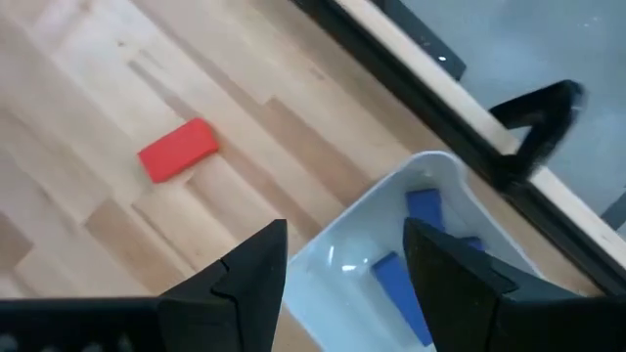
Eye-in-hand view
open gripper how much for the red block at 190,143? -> Around 32mm.
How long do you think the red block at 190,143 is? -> Around 64mm.
